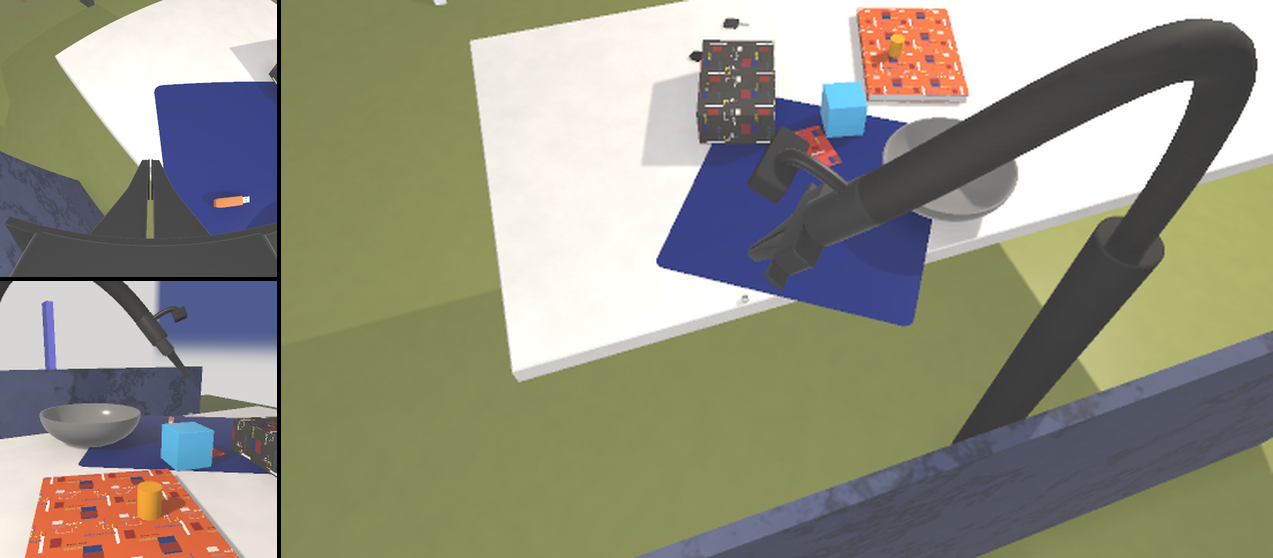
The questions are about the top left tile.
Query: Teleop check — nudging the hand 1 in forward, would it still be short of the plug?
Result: yes
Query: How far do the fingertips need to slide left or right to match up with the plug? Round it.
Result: right by 4 in
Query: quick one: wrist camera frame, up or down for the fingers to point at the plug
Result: down
